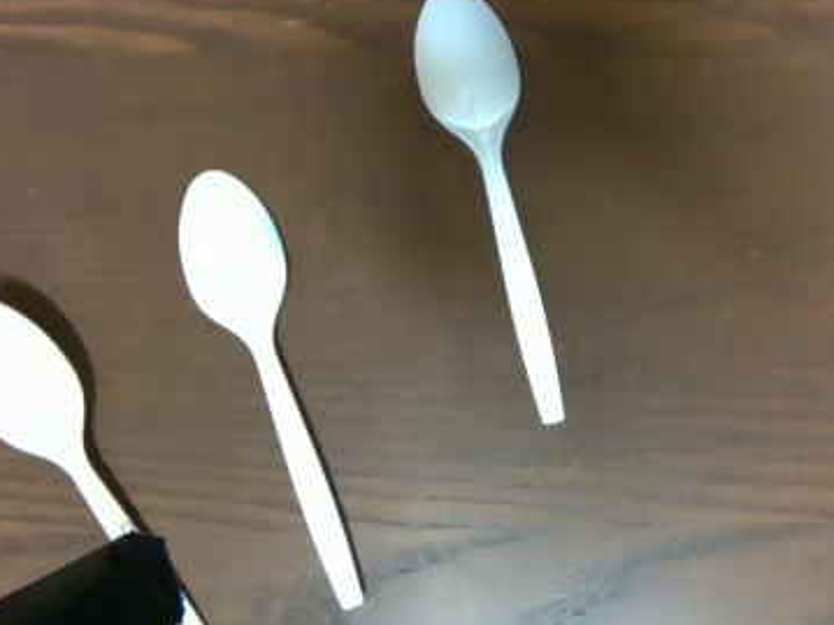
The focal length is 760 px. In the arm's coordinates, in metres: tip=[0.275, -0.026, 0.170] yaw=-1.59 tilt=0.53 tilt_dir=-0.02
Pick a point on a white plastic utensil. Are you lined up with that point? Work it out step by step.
White plastic utensil: pixel (461, 42)
Spot straight below the gripper: (511, 443)
Gap right in the image ≈ -0.021 m
Gap up in the image ≈ 0.148 m
Image right, in the arm's axes = (cos(yaw), sin(yaw)) = (cos(-1.59), sin(-1.59)) = (-0.019, -1.000)
Image up, in the arm's axes = (-sin(yaw), cos(yaw)) = (1.000, -0.019)
Move = gap right * image right + gap up * image up = -0.021 * (-0.019, -1.000) + 0.148 * (1.000, -0.019) = (0.148, 0.018) m
New position = tip + move = (0.275, -0.026) + (0.148, 0.018) = (0.423, -0.008) m
Distance to move = sqrt(0.148^2 + 0.018^2) = 0.149 m
Lined up (within 0.02 m)? 0.149 >= 0.02, so no
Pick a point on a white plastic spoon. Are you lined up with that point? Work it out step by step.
White plastic spoon: pixel (12, 368)
Spot straight below the gripper: (511, 443)
Gap right in the image ≈ -0.180 m
Gap up in the image ≈ 0.025 m
Image right, in the arm's axes = (cos(yaw), sin(yaw)) = (cos(-1.59), sin(-1.59)) = (-0.019, -1.000)
Image up, in the arm's axes = (-sin(yaw), cos(yaw)) = (1.000, -0.019)
Move = gap right * image right + gap up * image up = -0.180 * (-0.019, -1.000) + 0.025 * (1.000, -0.019) = (0.028, 0.180) m
New position = tip + move = (0.275, -0.026) + (0.028, 0.180) = (0.303, 0.154) m
Distance to move = sqrt(0.028^2 + 0.180^2) = 0.182 m
Lined up (within 0.02 m)? 0.182 >= 0.02, so no
